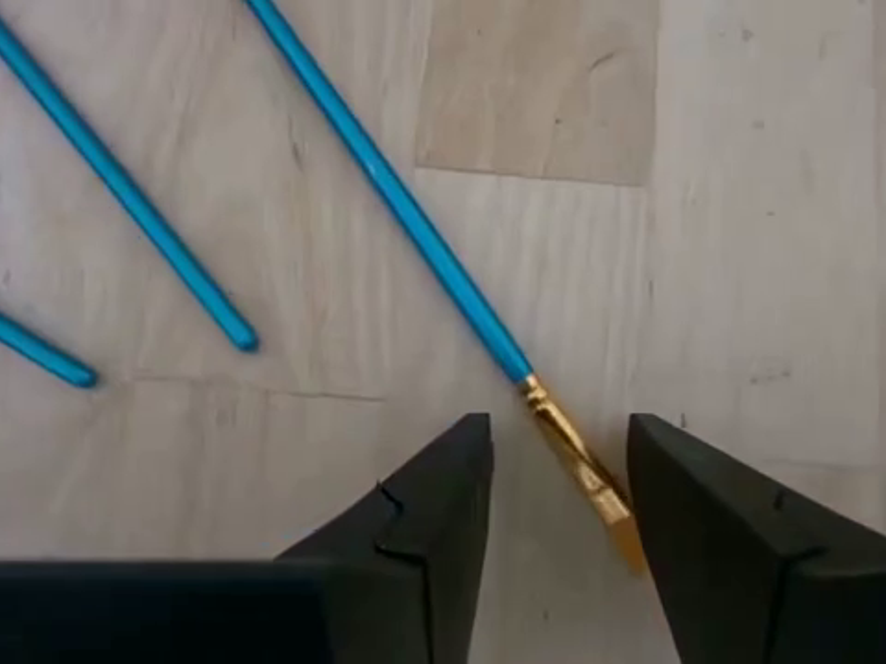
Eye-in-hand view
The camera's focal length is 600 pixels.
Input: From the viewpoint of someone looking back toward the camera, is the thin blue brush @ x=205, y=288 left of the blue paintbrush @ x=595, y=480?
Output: no
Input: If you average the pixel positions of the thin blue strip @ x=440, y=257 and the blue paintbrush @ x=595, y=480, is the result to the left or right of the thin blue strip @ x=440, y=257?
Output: right
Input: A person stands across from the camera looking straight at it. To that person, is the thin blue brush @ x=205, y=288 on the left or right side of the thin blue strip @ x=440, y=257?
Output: right
